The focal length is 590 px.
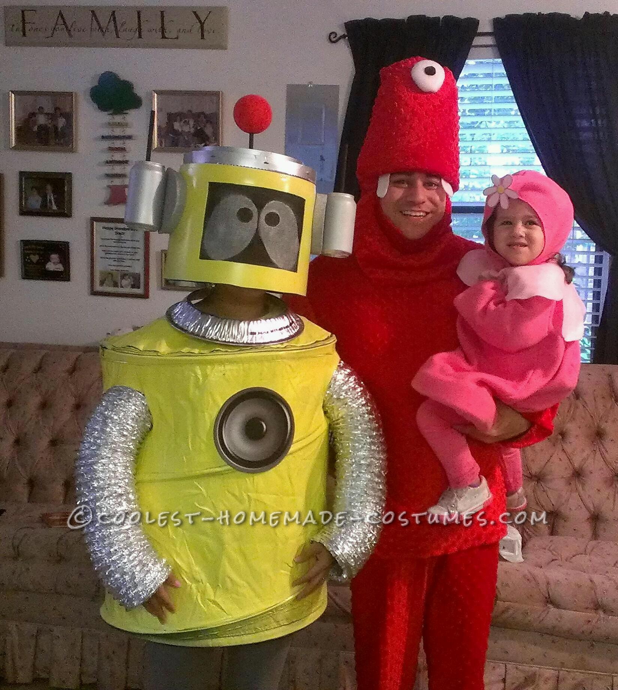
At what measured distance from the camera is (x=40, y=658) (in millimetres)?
1677

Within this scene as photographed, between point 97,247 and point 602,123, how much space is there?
6.98 feet

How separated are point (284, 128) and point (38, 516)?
172 centimetres

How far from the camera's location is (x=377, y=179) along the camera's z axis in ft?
3.85

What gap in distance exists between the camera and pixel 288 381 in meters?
0.90

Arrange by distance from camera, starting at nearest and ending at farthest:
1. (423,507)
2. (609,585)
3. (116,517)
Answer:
(116,517)
(423,507)
(609,585)

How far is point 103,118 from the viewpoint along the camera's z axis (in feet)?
8.31

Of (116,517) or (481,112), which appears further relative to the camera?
(481,112)

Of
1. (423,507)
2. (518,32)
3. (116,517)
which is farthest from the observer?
(518,32)

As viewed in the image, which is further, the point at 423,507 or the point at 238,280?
the point at 423,507

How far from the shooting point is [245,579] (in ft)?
2.86

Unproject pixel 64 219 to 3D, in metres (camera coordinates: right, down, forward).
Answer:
(-1.07, -0.55, 2.59)

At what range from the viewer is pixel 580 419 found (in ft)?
6.28

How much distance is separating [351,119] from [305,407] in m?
1.77

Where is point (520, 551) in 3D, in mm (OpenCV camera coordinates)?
(592, 577, 1649)

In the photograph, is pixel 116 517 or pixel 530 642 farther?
pixel 530 642

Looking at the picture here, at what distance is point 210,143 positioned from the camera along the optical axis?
98.3 inches

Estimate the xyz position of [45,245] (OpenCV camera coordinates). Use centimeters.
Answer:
(-117, -44, 262)

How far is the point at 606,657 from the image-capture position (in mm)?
1516

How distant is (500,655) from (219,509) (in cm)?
108

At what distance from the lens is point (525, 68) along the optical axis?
2.31m

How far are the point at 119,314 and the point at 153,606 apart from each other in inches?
75.9

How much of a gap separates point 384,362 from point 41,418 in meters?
1.45
